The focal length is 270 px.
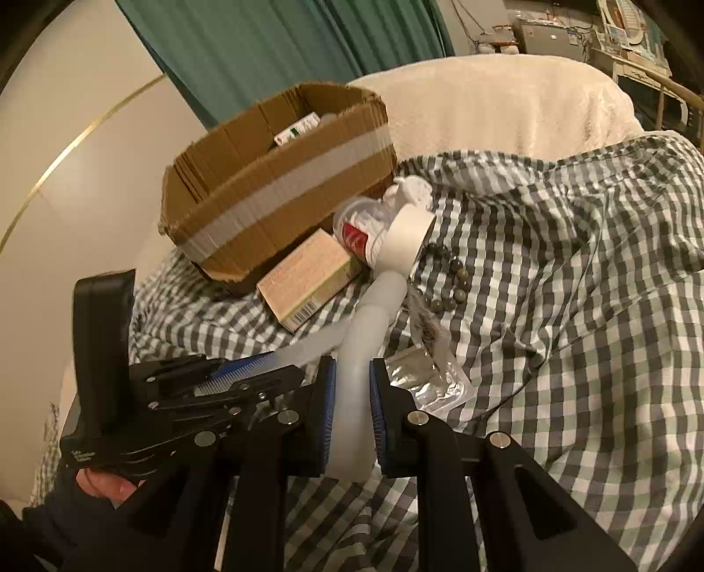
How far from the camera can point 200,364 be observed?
7.16 inches

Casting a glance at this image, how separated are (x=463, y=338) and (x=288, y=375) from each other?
0.14 meters

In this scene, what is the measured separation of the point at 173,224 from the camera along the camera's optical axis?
20.9cm

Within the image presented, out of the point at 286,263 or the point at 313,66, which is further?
the point at 313,66

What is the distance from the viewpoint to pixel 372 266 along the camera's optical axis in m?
0.25

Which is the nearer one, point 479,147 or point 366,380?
point 366,380

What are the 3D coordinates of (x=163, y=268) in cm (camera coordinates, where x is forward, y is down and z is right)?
(41.4, -5.0, -35.3)

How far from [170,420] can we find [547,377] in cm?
22.8

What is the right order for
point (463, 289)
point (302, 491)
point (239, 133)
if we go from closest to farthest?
point (302, 491), point (463, 289), point (239, 133)

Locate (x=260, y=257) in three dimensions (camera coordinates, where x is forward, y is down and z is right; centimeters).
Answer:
(29.3, -4.3, -10.5)

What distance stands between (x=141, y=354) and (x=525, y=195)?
0.42m

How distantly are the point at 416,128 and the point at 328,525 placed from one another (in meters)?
0.50

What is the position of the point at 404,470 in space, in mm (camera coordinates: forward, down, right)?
(64, 49, 15)

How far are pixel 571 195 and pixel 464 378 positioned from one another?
21.0 cm

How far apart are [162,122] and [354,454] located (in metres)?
1.27

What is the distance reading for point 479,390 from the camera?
0.18 metres

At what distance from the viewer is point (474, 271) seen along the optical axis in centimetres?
24.0

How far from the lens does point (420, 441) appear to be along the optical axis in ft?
0.23

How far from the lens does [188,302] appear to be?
0.30m

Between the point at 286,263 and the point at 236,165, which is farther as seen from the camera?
the point at 236,165

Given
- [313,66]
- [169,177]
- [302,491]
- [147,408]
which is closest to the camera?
[147,408]

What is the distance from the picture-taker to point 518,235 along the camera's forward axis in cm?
22.2

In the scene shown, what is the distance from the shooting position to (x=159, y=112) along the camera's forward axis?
0.70 metres
